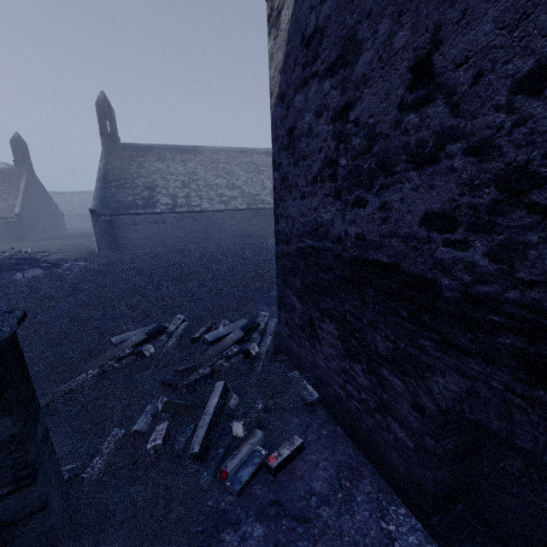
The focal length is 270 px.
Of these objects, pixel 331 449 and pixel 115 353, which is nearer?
pixel 331 449

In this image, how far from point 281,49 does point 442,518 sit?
5.81 metres

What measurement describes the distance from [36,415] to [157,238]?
21.5 meters

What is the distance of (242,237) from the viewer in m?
24.3

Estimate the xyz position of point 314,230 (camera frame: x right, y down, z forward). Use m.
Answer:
(0.55, -0.57, 3.62)

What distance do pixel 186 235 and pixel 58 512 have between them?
2179 cm

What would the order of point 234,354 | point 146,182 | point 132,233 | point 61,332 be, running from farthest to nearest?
point 146,182
point 132,233
point 61,332
point 234,354

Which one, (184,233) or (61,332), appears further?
(184,233)

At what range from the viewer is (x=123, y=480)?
2.85m

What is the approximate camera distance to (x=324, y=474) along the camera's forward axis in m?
3.09

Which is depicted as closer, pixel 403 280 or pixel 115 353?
pixel 403 280

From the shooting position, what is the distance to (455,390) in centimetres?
203

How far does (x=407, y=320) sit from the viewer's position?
7.74ft

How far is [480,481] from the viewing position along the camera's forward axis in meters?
2.38

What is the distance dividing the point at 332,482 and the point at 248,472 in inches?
36.9

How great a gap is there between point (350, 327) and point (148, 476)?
8.59 ft

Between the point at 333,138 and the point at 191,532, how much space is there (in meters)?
3.98

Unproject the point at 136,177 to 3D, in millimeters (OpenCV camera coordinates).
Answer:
(-11575, -8113, 23078)

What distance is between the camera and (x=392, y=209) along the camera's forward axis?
233cm

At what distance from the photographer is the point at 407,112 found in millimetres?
2061

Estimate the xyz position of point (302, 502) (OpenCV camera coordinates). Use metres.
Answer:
(0.30, 2.35, 2.81)

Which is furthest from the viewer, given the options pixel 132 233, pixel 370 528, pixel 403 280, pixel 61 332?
pixel 132 233

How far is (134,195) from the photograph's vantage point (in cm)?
2192
